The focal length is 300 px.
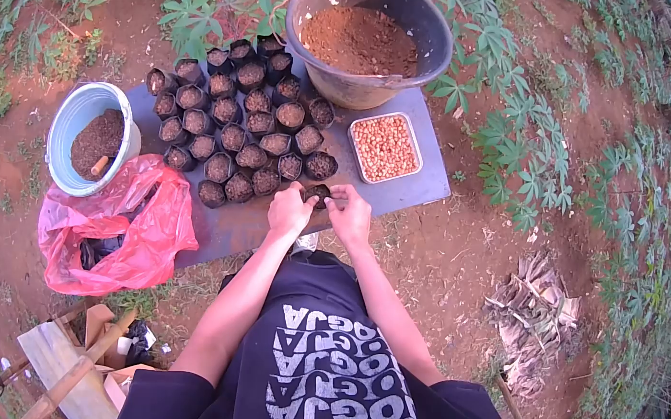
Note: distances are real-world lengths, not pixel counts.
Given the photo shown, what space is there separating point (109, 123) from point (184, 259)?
41.3 cm

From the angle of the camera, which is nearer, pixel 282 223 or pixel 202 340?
pixel 202 340

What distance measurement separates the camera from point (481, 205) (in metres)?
1.60

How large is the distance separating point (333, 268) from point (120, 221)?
1.631 feet

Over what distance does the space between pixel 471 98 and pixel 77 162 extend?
75.20 inches

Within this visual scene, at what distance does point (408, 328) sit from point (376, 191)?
361 millimetres

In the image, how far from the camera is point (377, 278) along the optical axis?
48.6 centimetres

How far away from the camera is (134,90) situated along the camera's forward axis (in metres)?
1.29

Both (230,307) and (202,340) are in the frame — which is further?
(230,307)

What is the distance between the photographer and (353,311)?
45.0cm

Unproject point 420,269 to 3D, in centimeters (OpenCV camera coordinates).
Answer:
(47.5, 32.9, 157.1)

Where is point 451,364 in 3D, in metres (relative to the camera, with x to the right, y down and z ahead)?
(0.812, 1.036, 1.695)

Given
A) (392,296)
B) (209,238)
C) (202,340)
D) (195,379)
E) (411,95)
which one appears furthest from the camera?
(411,95)

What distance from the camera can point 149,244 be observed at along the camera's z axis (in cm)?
57.9

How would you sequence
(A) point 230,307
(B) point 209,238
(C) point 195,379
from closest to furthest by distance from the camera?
1. (C) point 195,379
2. (A) point 230,307
3. (B) point 209,238

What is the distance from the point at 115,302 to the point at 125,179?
1186mm

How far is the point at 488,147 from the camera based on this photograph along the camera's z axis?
1.32 metres

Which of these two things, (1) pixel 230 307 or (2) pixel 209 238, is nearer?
(1) pixel 230 307

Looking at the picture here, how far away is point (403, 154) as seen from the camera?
2.263ft

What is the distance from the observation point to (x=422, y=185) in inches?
28.63

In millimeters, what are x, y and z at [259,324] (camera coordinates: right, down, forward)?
(-93, 143, 337)

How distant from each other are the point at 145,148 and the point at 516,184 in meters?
1.92

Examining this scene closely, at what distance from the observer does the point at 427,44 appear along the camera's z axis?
57.3 cm
